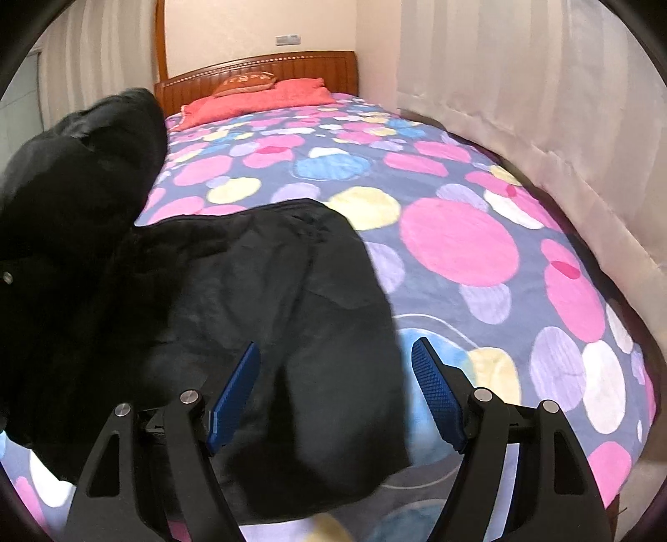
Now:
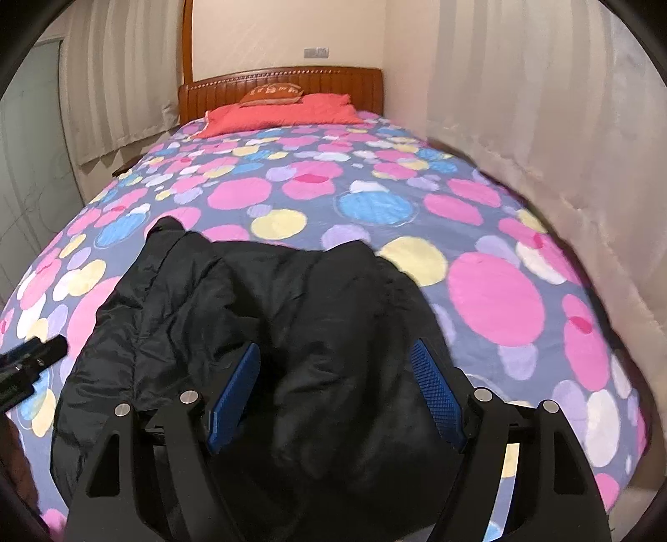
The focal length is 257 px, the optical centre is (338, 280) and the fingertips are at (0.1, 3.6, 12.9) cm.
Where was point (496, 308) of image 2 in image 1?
[458, 248]
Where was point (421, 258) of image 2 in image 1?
[373, 204]
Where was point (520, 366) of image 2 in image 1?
[490, 308]
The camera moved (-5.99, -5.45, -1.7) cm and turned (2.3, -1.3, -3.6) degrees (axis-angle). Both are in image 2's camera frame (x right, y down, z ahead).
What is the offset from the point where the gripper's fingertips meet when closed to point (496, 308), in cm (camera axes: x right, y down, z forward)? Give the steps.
Match in image 1: (458, 248)
Lens distortion: too large to triangulate
Estimated depth ≈ 29.0 cm
Right of the camera ≈ 20.8 cm
Down from the camera ≈ 3.7 cm
From the fingertips = (right, down, depth) - fingertips = (20.8, 3.7, 29.0) - (0.1, 3.6, 12.9) = (20.7, 0.1, 16.1) cm
Between the fingers? no
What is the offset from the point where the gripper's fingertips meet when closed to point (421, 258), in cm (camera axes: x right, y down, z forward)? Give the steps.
Match in image 1: (373, 204)
Lens distortion: small
With the camera's turn undone = (373, 204) rotated by (-2.3, 1.3, 3.6) degrees = (383, 217)
Disparity in y = 217 - 258 = -41 px
Pixels from centre = 217 - 280 = -63 px
Depth = (focal length × move down - pixels from centre × move ahead) / disparity = (257 × (-5.45) - (-63) × (-1.7)) / (-41) = (-1400.65 - 107.1) / (-41) = -1507.75 / (-41) = 36.8 cm
Right of the camera ≈ 12.5 cm
Down from the camera ≈ -3.3 cm
From the fingertips = (right, down, depth) - fingertips = (12.5, -3.3, 36.8) - (0.1, 3.6, 12.9) = (12.4, -6.9, 23.9) cm
Between the fingers? no
